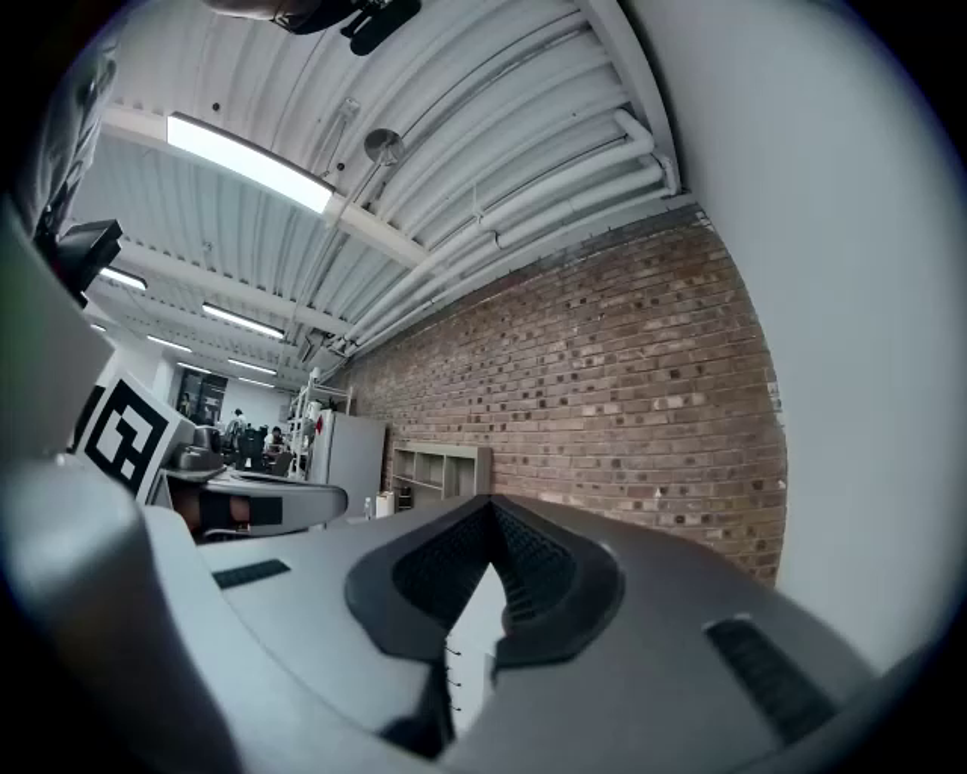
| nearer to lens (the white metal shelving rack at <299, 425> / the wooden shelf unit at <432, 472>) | the wooden shelf unit |
